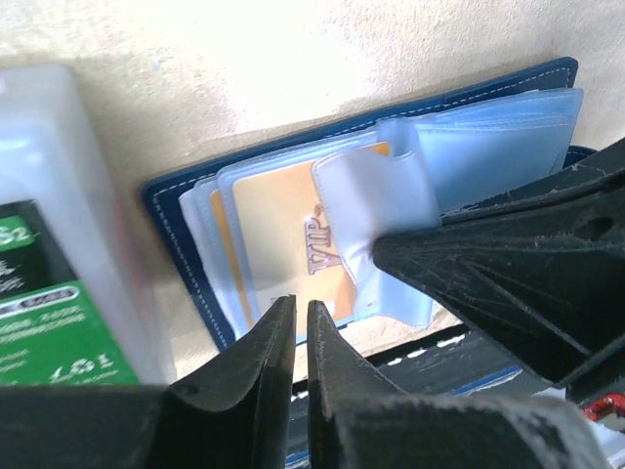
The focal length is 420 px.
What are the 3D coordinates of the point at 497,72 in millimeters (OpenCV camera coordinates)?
(66, -58, 147)

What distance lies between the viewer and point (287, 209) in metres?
0.15

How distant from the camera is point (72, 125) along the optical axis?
0.09 metres

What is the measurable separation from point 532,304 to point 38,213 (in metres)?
0.14

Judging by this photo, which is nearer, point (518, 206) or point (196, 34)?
point (196, 34)

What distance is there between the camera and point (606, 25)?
151mm

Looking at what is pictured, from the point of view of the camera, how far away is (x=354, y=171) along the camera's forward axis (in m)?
0.14

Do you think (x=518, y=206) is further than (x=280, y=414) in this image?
Yes

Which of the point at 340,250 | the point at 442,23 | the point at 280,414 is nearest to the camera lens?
the point at 280,414

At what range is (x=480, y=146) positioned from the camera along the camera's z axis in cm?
14.9

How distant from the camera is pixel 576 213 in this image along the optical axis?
0.11 metres

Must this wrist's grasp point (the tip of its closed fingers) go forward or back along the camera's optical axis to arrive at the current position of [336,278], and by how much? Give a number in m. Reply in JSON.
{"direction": "forward", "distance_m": 0.024}

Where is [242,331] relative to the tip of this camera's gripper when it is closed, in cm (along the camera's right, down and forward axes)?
(-2.5, 1.5, 2.6)

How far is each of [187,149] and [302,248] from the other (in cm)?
5.5

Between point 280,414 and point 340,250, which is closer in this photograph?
point 280,414

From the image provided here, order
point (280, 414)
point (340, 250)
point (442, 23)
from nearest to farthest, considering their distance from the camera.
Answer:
point (280, 414) < point (442, 23) < point (340, 250)

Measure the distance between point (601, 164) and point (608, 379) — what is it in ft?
0.21

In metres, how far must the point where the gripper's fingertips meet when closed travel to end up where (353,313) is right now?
0.05

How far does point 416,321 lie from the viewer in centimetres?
19.3

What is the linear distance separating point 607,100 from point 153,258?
0.638 feet

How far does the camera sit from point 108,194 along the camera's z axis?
0.375 ft

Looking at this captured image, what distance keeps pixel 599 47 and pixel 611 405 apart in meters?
0.13

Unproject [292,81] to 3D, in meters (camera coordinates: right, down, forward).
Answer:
(-0.006, -0.045, 0.125)

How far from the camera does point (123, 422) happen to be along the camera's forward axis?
0.03 meters

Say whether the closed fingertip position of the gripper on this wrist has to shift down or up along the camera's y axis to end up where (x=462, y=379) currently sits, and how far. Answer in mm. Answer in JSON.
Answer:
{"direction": "down", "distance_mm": 70}

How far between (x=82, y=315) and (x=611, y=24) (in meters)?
0.20

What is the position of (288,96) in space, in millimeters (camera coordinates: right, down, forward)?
(-7, -42, 127)
